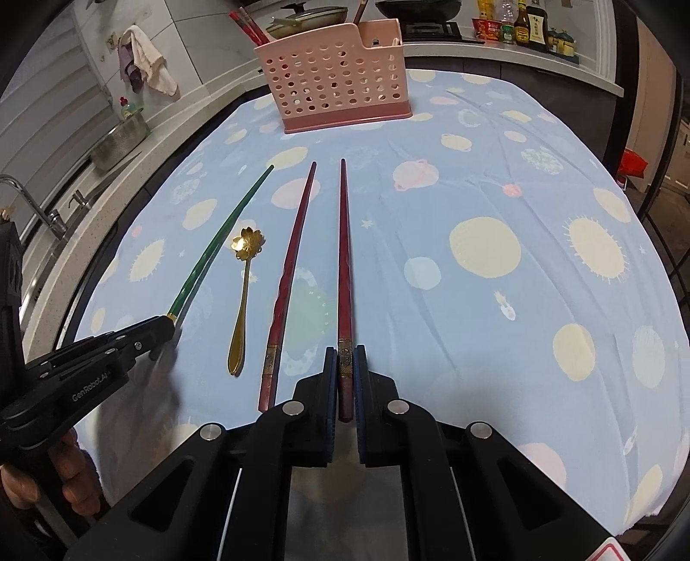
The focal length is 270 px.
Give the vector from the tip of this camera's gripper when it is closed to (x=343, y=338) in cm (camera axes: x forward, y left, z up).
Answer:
(0.8, 0.3, 1.1)

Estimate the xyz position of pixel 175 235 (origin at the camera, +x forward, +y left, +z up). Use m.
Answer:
(0.255, 0.195, 0.062)

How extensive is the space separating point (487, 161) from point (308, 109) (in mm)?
242

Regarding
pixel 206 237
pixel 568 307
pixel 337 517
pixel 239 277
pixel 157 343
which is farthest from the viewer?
pixel 206 237

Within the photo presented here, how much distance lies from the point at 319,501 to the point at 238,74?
1.249 metres

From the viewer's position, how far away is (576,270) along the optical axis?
5.32 inches

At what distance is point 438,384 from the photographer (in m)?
0.124

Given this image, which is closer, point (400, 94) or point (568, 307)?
point (568, 307)

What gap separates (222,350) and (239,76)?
3.720 feet

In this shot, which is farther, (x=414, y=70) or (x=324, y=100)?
(x=414, y=70)

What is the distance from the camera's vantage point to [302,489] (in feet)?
0.348

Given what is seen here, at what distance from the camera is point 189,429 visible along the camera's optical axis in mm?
133

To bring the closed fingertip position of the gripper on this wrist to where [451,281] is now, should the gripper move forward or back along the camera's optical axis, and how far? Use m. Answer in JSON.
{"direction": "forward", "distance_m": 0.025}

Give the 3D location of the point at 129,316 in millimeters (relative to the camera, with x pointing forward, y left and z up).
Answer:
(205, 222, -27)

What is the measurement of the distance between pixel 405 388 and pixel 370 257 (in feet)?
0.288

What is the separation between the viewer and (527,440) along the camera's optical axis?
94mm

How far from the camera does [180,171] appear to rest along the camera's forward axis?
37.3 centimetres

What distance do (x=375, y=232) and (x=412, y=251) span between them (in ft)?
0.104

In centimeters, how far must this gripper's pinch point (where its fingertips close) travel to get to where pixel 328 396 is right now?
4.3

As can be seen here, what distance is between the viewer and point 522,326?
0.128 m

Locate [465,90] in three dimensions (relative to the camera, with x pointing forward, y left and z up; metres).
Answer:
(0.340, -0.211, 0.353)

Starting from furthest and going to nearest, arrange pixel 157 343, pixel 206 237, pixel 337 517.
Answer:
pixel 206 237, pixel 157 343, pixel 337 517

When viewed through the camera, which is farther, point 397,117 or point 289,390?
point 397,117

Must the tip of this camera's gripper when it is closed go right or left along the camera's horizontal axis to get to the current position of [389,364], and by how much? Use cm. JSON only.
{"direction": "right", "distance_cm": 2.1}

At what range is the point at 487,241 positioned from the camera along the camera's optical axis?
0.539 ft

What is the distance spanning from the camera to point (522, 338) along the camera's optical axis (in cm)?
12.4
